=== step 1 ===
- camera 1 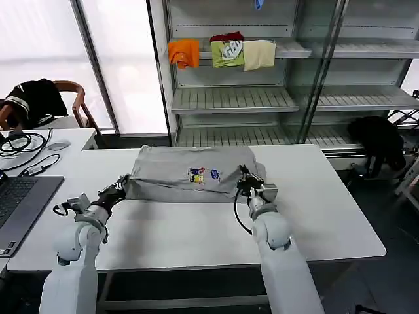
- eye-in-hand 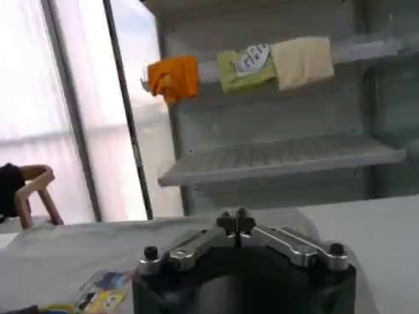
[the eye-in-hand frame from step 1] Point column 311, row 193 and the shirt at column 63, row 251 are 3.8 feet apart.
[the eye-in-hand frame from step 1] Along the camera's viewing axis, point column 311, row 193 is 4.5 feet out.
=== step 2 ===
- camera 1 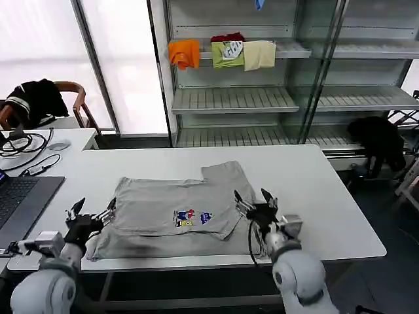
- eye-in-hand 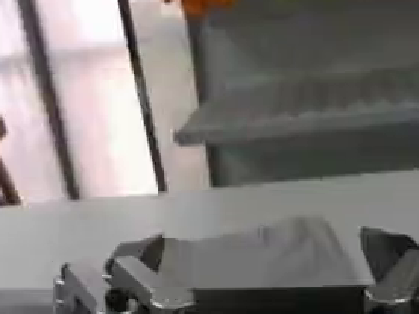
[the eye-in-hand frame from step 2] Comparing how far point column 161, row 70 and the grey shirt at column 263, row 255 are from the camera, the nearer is the grey shirt at column 263, row 255.
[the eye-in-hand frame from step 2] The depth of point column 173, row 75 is 5.5 feet.
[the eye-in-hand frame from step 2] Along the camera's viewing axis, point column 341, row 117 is 3.7 feet out.
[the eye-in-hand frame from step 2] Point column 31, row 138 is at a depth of 7.0 feet.
